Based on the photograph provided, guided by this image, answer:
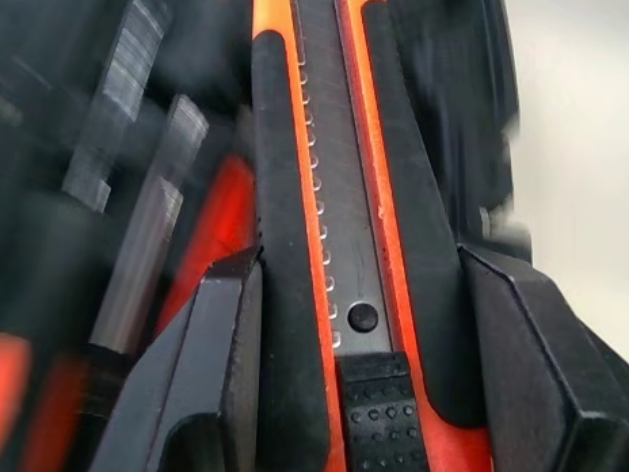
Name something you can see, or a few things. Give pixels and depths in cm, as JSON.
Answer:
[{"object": "orange-black utility knife", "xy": [332, 250], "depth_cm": 9.6}]

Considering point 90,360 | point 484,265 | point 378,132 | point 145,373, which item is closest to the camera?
point 145,373

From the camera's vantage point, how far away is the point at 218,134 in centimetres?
15.4

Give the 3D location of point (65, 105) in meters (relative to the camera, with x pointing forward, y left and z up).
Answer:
(0.159, 0.073, 0.039)

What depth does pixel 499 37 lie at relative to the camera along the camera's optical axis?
6.61 inches

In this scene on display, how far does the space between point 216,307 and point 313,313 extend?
0.021 metres

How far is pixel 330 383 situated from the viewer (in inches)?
3.23

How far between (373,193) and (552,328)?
0.043 metres

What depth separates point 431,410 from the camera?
0.262ft

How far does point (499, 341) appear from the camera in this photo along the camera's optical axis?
0.245 feet

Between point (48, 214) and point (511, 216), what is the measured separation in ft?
0.414

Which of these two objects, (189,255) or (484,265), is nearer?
(484,265)

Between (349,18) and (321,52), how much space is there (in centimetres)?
1.0

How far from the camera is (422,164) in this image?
0.337 feet

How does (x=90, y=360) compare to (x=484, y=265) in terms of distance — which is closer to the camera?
(x=484, y=265)

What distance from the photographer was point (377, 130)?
0.344 ft

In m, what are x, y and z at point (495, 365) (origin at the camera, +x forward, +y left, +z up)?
(0.076, -0.026, -0.019)

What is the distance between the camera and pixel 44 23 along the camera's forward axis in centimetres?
16.2
